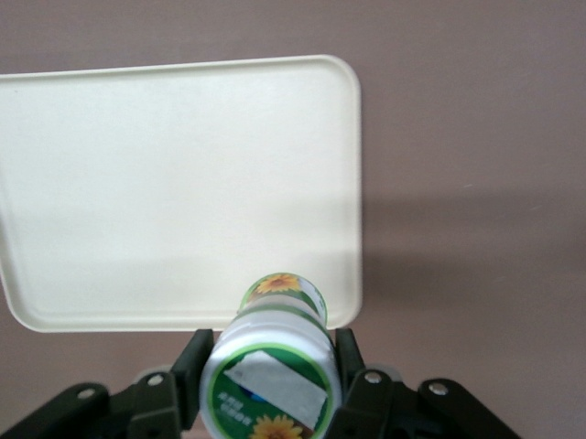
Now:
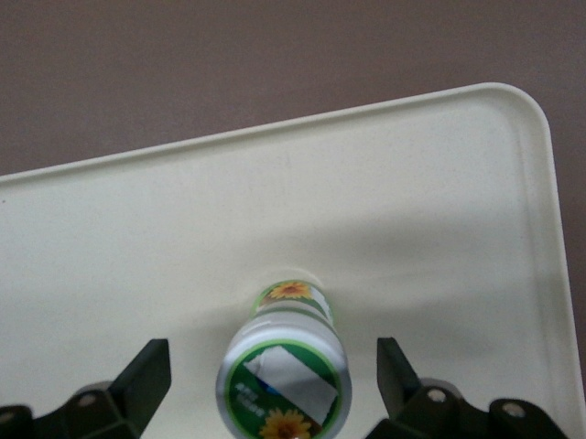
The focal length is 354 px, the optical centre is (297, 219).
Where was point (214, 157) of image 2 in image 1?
[152, 81]
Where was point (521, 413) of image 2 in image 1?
on the gripper
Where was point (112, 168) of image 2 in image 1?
[86, 79]
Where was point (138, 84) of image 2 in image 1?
[105, 23]
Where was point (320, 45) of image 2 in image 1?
[225, 13]
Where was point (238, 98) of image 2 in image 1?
[170, 43]
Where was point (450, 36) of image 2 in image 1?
[310, 19]
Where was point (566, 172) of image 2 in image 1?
[373, 122]
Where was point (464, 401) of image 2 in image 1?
on the gripper
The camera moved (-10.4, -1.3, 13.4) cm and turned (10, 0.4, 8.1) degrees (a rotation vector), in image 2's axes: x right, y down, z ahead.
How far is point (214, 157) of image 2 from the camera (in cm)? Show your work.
In image 1: (152, 81)
Lens distortion: small
Without the rotation = (152, 81) rotated by (-10, -0.4, -8.1) degrees = (143, 168)
Disparity in x = 143 - 214 = -71 px
Pixels from centre = 143 - 297 = -154 px
Depth = (focal length * move right - pixels from centre * move ahead) / disparity = (354 * (-10.4) - (-154) * 13.4) / (-71) = (-3681.6 - (-2063.6)) / (-71) = -1618 / (-71) = 22.8 cm
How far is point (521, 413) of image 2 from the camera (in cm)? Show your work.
In image 1: it moves with the camera, so can't triangulate
Estimated depth ~ 8.6 cm
